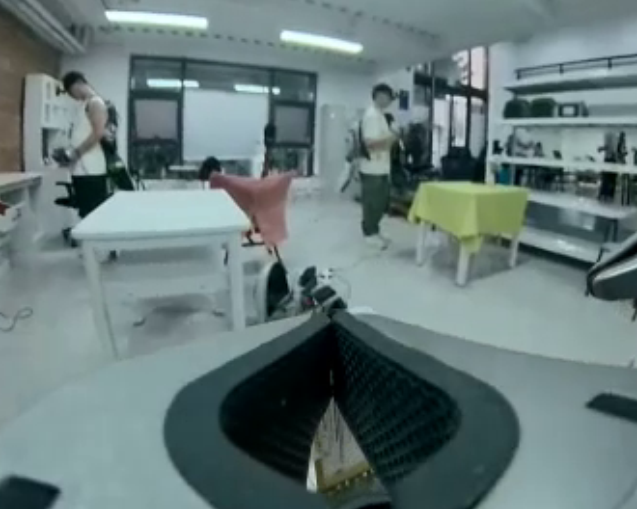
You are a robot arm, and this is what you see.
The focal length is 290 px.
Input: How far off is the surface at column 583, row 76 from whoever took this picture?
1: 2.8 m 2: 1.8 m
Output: 2: 1.8 m
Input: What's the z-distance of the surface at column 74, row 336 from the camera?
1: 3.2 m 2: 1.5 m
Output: 2: 1.5 m
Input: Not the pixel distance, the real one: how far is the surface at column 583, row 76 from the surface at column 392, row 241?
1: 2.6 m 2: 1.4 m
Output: 1: 2.6 m
